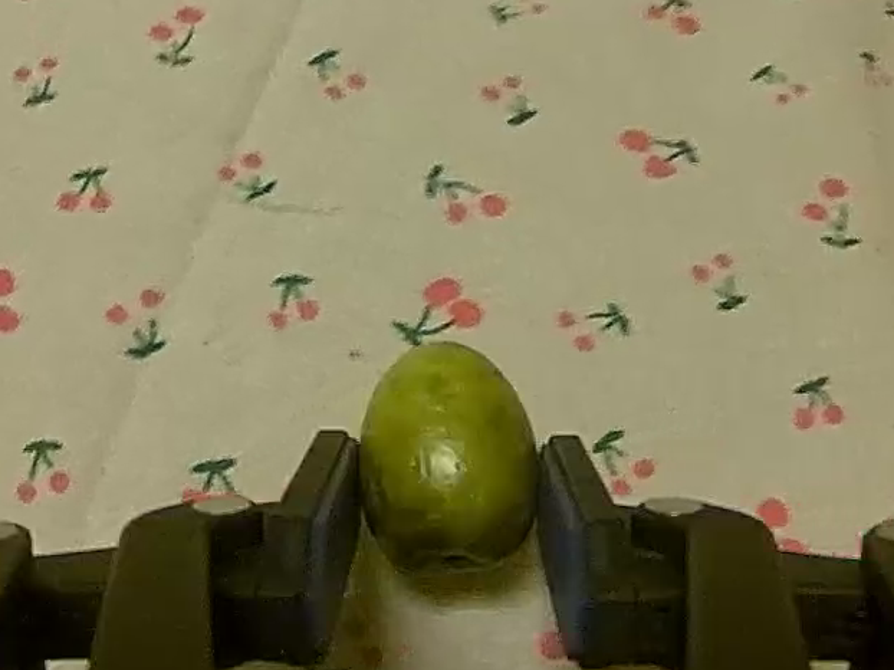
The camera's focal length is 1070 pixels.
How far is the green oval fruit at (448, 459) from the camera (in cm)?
15.5
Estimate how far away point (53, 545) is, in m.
0.166
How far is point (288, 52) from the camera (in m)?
0.239
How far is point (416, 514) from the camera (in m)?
0.143
